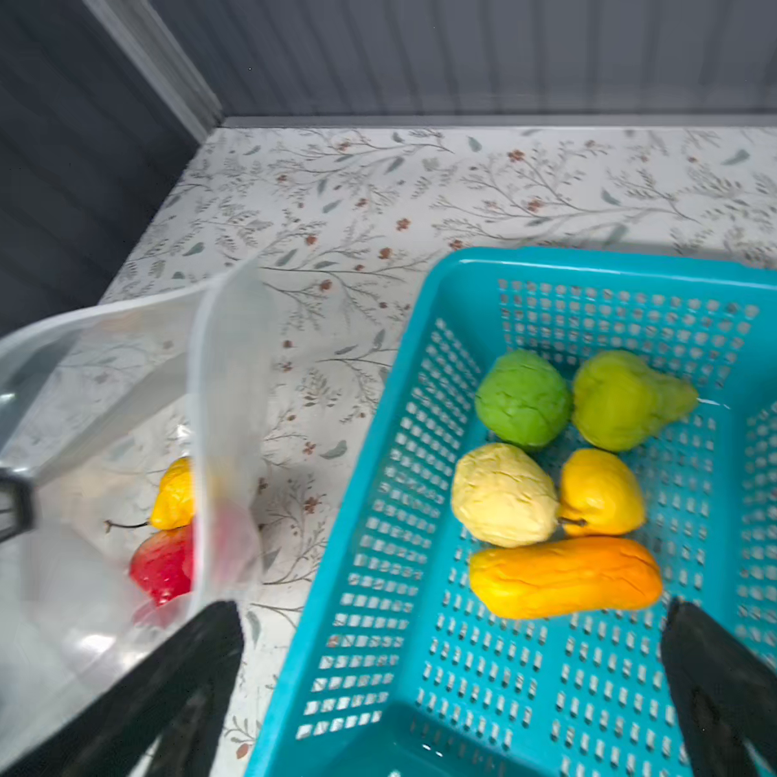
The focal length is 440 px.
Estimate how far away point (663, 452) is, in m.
0.327
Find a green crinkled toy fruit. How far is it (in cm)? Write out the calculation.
Location: (524, 392)
Endpoints: (489, 372), (561, 430)
Apparent size = √((561 - 489)² + (430 - 372)²) = 92 px
True size ≈ 6.5 cm
Depth = focal length · true size / apparent size = 440 · 6.5 / 92 = 31.1 cm
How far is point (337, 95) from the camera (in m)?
0.616
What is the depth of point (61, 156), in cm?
56.2
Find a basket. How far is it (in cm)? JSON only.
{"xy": [417, 686], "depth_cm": 30.4}
